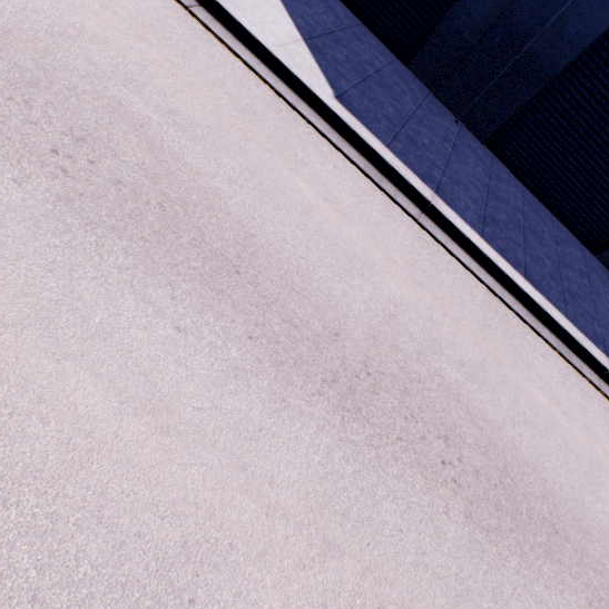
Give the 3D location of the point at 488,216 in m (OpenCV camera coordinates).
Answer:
(3.94, -1.88, 7.60)

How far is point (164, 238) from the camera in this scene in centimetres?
347

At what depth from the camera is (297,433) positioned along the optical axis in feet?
10.5

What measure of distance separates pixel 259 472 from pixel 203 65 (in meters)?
5.49

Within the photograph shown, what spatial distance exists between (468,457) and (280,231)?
3.52 meters

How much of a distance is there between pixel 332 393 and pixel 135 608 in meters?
2.17

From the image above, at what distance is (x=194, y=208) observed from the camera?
385 centimetres

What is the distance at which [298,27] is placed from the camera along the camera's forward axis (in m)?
7.13

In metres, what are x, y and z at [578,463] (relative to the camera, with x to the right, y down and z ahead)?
(4.18, 2.43, 5.32)

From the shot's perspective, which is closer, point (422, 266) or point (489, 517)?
point (489, 517)

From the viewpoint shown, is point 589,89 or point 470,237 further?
point 589,89

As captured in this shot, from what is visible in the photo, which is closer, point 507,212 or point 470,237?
point 470,237

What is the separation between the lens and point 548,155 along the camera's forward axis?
33.1ft

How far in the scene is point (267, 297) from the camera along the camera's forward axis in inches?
149

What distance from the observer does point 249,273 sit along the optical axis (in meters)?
3.81

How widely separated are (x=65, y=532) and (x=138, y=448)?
1.92 feet

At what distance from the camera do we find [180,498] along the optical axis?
2501mm

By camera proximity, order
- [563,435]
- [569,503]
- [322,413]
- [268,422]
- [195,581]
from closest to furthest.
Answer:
[195,581]
[268,422]
[322,413]
[569,503]
[563,435]

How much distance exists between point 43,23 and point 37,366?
3.98 metres

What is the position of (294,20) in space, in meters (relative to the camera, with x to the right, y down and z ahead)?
(-0.19, -5.62, 7.17)

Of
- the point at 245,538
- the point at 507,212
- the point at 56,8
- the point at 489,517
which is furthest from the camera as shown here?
the point at 507,212

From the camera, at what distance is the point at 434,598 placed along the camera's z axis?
3.10 meters

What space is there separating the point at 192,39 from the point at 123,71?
5.58ft
